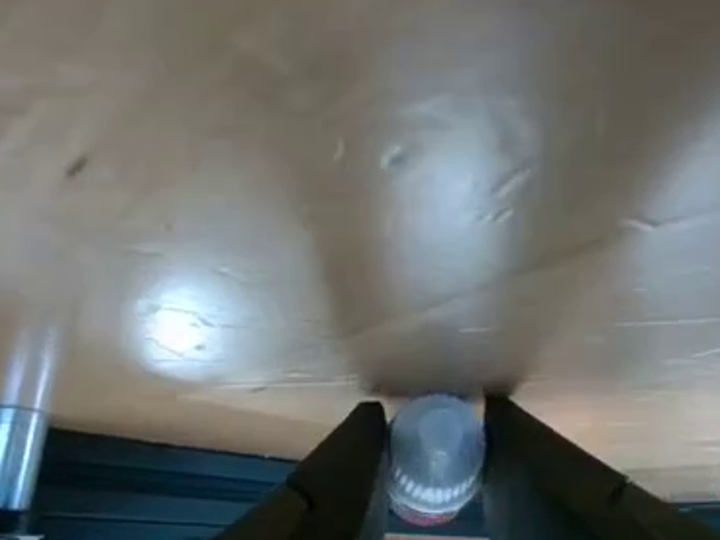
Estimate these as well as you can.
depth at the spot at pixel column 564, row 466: 7.4 cm.
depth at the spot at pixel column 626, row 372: 9.2 cm.
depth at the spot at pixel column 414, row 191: 5.0 cm.
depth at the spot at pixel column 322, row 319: 7.6 cm.
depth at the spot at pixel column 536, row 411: 11.5 cm.
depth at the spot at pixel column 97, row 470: 14.7 cm.
